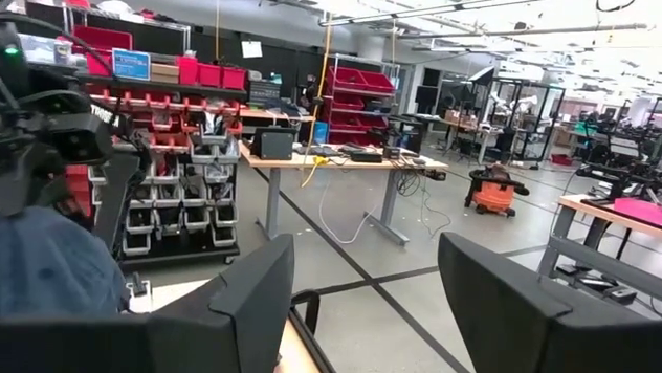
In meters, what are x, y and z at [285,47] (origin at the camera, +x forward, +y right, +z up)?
(5.275, -0.710, 2.161)

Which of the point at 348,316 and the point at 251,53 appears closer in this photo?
the point at 348,316

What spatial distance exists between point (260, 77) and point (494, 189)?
3733 mm

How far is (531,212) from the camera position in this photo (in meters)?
4.57

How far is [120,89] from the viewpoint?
6.227 ft

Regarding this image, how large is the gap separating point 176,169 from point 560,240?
8.643 feet

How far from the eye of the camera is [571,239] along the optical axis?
7.767 ft

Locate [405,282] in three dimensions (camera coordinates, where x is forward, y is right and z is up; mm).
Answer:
(2580, 573, -733)

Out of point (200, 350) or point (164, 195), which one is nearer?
point (200, 350)

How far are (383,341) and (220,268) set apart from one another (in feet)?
3.92

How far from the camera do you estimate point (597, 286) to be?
7.399 feet

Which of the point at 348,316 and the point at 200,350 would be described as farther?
the point at 348,316

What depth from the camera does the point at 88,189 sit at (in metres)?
2.30

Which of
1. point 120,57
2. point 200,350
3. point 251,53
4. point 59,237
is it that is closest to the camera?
point 200,350

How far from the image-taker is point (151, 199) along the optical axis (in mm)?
2099

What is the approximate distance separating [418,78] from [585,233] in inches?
165.59

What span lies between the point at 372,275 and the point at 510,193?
2.59 meters

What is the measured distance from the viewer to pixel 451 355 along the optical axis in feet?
6.23

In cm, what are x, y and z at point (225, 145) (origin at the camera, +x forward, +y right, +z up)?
(224.5, -69.8, 27.4)

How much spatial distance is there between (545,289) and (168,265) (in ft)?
8.35

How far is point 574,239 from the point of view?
8.173 feet

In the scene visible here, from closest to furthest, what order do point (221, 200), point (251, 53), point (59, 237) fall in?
point (59, 237), point (221, 200), point (251, 53)

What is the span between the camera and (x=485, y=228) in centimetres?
380.2
